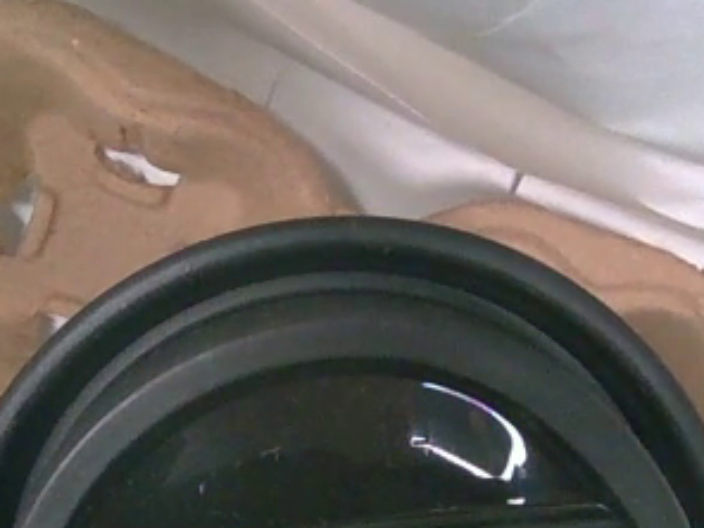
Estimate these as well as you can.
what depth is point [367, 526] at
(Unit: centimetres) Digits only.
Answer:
8.7
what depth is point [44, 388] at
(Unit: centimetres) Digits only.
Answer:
9.5
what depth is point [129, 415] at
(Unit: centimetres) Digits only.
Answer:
8.4
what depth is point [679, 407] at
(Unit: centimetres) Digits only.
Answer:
10.0
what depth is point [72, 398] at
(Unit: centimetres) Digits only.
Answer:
9.6
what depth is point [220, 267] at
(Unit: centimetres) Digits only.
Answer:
9.5
